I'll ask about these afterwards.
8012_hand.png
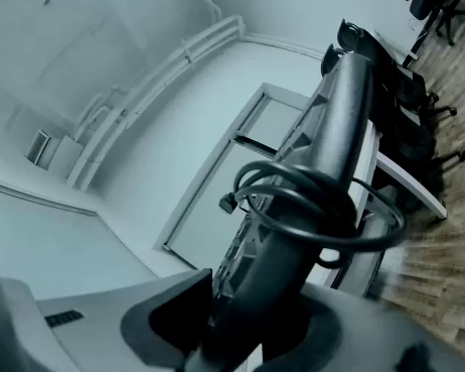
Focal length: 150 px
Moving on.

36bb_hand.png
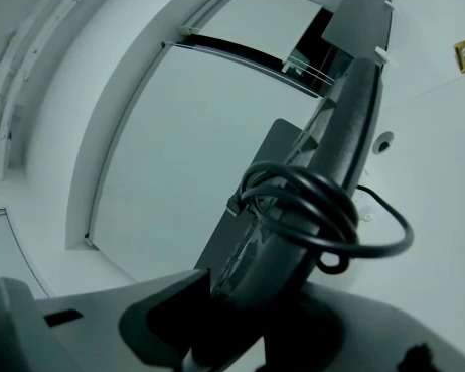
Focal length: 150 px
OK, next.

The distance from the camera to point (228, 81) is 2.0 feet.
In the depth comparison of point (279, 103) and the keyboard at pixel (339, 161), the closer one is the keyboard at pixel (339, 161).
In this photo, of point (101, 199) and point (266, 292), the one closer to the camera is point (266, 292).
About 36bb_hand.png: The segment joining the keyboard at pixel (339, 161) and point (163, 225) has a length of 2.4 feet.
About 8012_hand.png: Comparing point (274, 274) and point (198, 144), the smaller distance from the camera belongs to point (274, 274).
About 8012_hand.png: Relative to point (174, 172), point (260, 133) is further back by 0.9 feet.
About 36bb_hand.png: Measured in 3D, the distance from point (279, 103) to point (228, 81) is 0.8 feet.
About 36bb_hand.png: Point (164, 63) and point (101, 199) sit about 2.7 feet from each other.
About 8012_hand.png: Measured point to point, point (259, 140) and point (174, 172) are 3.2 feet apart.
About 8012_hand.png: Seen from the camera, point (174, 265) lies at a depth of 3.8 feet.
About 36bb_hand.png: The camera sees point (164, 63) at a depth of 2.1 feet.
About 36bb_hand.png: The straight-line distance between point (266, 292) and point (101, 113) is 3.0 feet.
